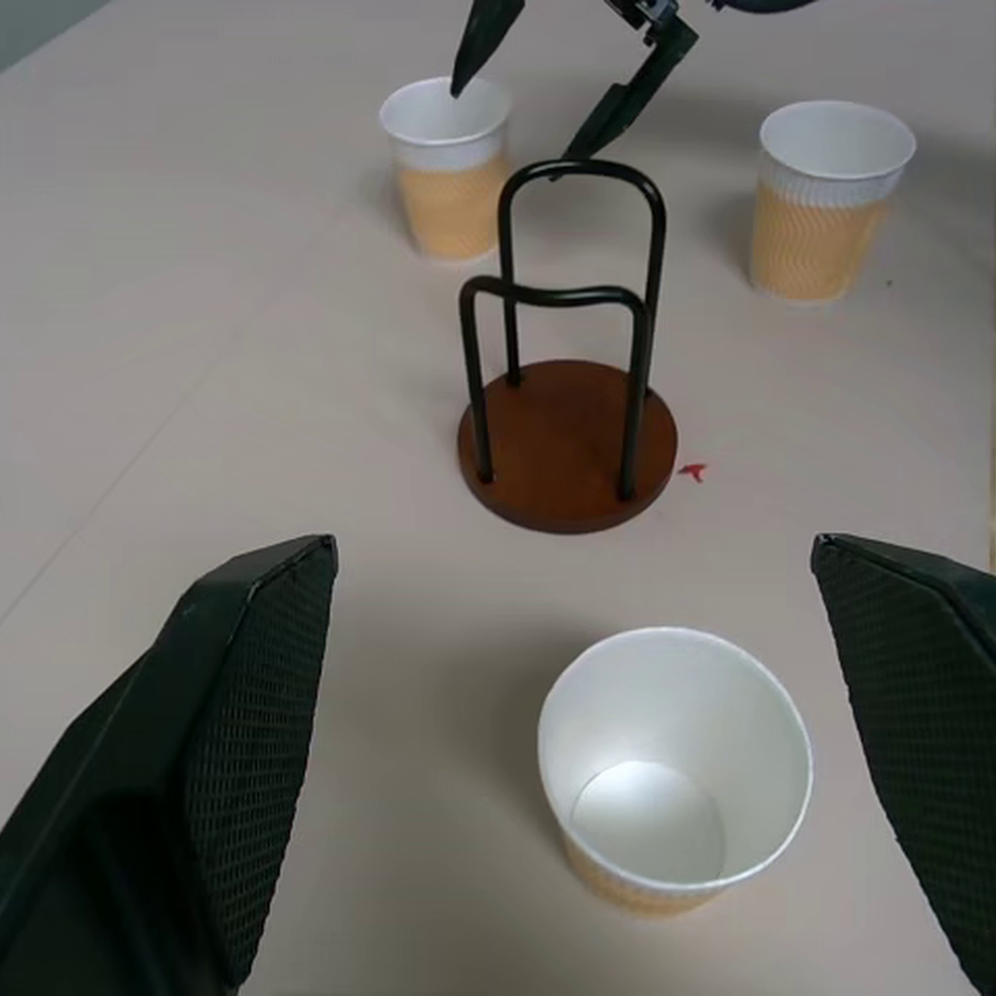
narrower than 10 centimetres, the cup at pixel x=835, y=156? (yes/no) yes
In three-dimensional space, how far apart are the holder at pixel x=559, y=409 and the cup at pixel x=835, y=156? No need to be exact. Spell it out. nineteen centimetres
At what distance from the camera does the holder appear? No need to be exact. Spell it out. thirty-nine centimetres
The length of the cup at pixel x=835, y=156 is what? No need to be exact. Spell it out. ten centimetres
